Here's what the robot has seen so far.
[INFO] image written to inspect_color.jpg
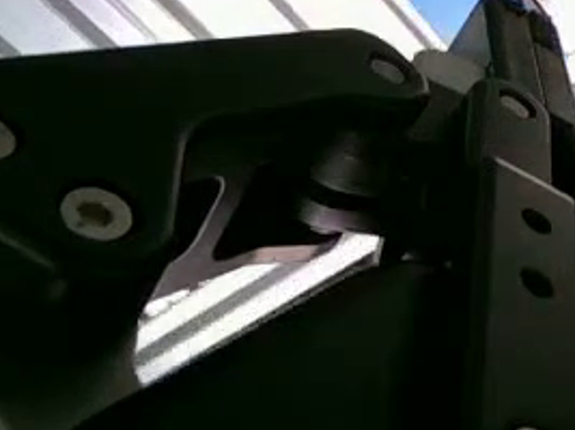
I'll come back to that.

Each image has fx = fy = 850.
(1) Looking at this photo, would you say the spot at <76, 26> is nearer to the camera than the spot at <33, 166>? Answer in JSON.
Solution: {"estimate": false}
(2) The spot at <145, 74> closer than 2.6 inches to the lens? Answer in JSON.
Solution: {"estimate": false}
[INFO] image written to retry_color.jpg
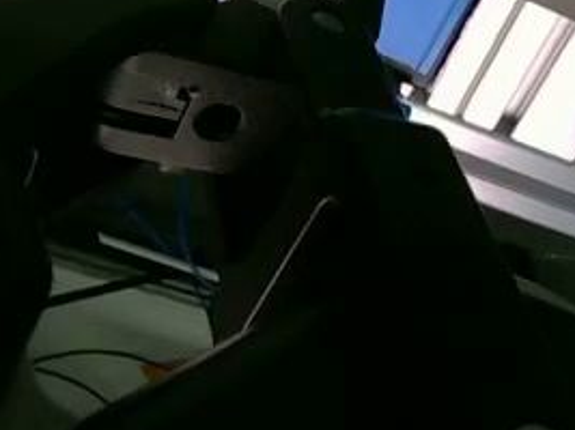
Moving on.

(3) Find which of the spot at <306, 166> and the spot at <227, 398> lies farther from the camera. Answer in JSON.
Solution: {"estimate": "spot at <306, 166>"}
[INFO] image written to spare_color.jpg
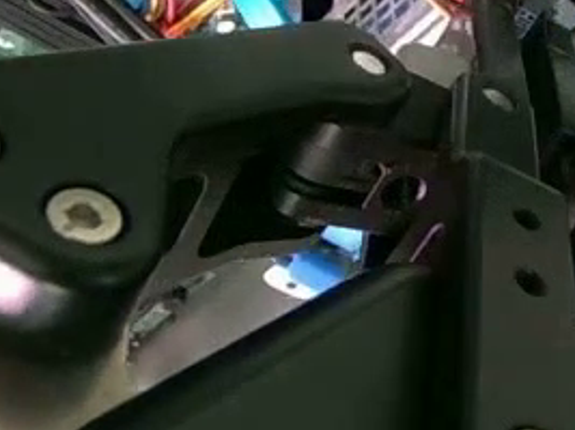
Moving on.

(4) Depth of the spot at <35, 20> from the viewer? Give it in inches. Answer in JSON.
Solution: {"estimate_in": 13.5}
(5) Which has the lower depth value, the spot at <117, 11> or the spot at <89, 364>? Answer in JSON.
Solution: {"estimate": "spot at <89, 364>"}
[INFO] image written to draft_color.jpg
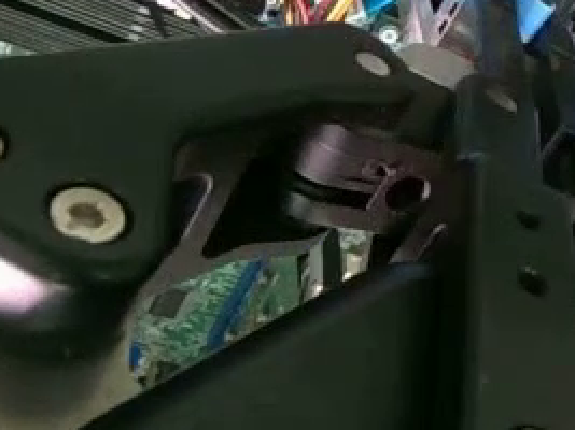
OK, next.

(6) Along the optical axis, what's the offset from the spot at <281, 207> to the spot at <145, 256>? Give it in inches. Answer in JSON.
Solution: {"estimate_in": -1.6}
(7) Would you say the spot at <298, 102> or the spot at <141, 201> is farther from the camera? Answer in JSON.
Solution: {"estimate": "spot at <298, 102>"}
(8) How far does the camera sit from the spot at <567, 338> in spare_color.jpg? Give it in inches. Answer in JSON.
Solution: {"estimate_in": 3.1}
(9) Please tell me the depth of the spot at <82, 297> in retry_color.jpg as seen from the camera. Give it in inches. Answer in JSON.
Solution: {"estimate_in": 54.3}
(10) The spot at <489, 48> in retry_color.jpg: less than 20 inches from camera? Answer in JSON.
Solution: {"estimate": true}
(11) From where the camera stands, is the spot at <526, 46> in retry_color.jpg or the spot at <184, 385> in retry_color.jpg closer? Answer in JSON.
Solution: {"estimate": "spot at <184, 385> in retry_color.jpg"}
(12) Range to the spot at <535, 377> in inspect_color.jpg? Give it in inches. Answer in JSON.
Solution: {"estimate_in": 2.8}
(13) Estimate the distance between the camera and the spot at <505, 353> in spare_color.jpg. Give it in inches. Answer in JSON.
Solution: {"estimate_in": 2.9}
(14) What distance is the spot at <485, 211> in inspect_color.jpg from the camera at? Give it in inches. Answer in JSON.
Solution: {"estimate_in": 3.6}
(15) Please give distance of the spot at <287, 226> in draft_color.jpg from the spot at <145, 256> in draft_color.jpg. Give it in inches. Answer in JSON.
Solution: {"estimate_in": 1.7}
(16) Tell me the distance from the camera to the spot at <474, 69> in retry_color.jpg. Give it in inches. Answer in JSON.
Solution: {"estimate_in": 13.3}
